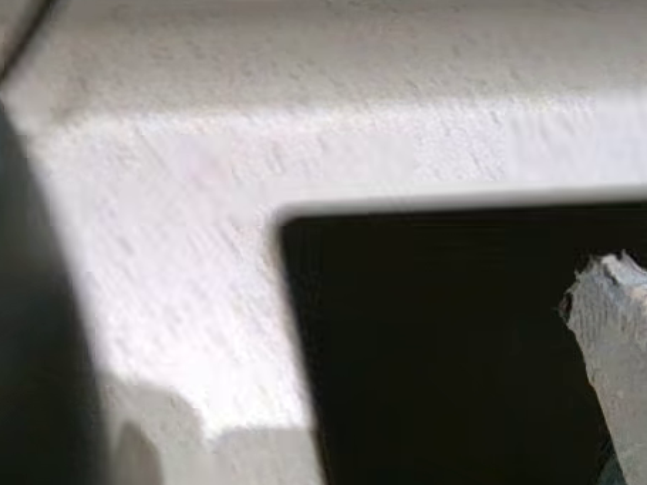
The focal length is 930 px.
Pixel (239,248) lies at roughly 33.3 centimeters from the camera.
Pixel (101,111) lies at roughly 35.6 centimeters from the camera.
Pixel (158,260) lies at roughly 32.3 centimeters from the camera.
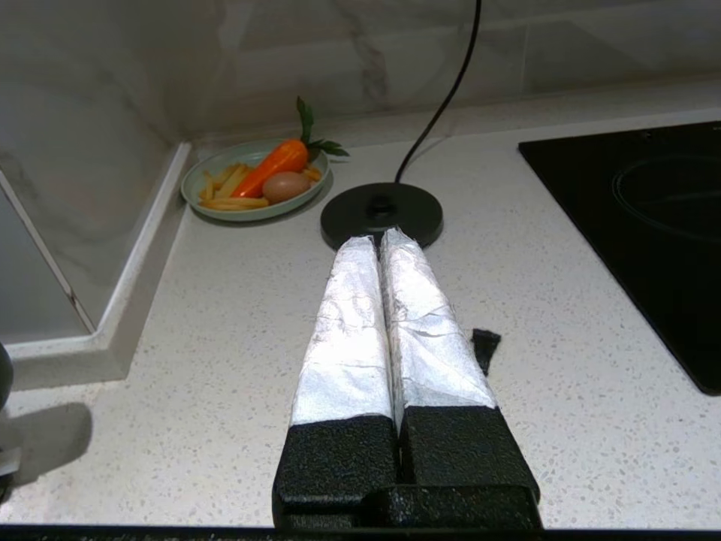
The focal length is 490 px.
Pixel (616,494) lies at roughly 32.2 centimeters from the camera.
Pixel (664,355) lies at roughly 40.6 centimeters from the camera.
Pixel (571,425) lies at roughly 36.3 centimeters from the camera.
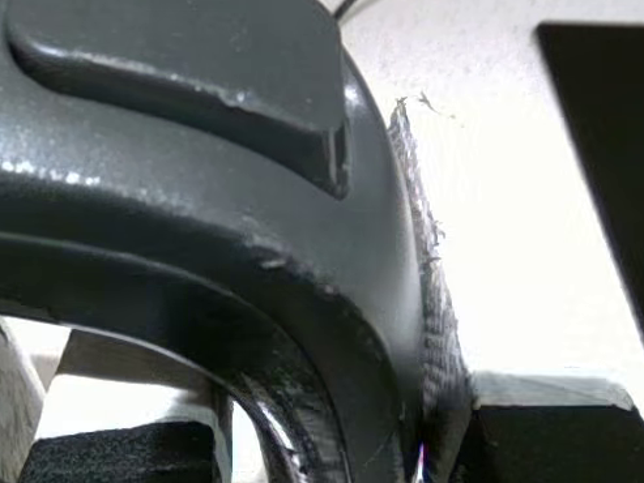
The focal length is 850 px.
Pixel (419,11) lies at roughly 66.2 centimeters from the camera.
Pixel (566,199) lies at roughly 56.1 centimeters from the camera.
Pixel (537,142) lies at roughly 59.0 centimeters from the camera.
